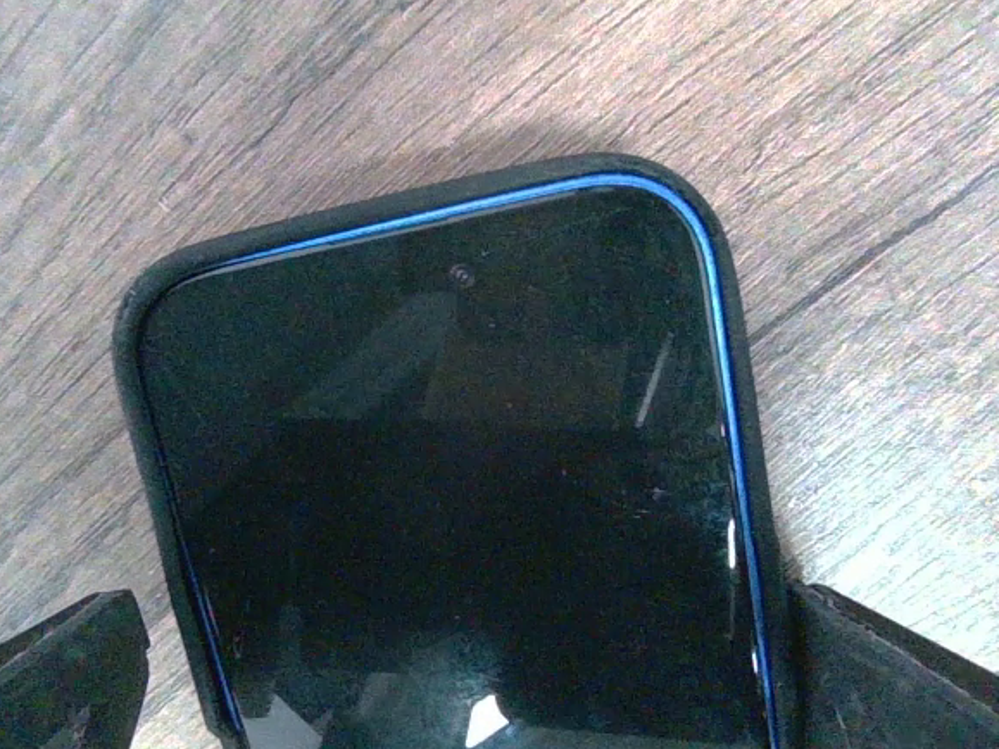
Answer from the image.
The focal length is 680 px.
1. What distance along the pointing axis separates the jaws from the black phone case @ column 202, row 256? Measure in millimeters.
That'd be 8 mm.
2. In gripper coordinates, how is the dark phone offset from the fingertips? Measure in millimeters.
The dark phone is 2 mm to the left, 33 mm up and 1 mm forward.
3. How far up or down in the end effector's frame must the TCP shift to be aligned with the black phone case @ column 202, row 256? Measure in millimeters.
The TCP, moving up or down in the gripper frame to center on the black phone case @ column 202, row 256, needs to go 51 mm up.
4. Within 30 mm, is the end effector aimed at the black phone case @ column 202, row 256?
nope
